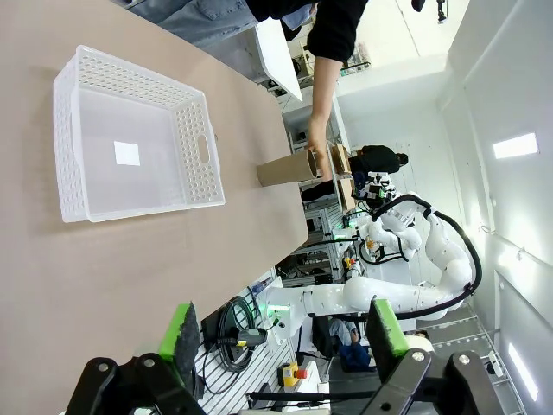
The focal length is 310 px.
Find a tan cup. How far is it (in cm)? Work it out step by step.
Location: (295, 168)
Opposite edges: (257, 175), (316, 163)
Size in the image = sqrt((316 - 257)^2 + (175 - 163)^2) = 60 px
Physical size ≈ 17.1 cm
Depth = focal length * physical size / size in the image = 310 * 17.1 / 60 = 88.3 cm
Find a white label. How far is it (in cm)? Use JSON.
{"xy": [127, 155], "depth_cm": 43.3}
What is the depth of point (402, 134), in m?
4.289
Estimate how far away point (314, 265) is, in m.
2.661
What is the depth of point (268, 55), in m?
1.283
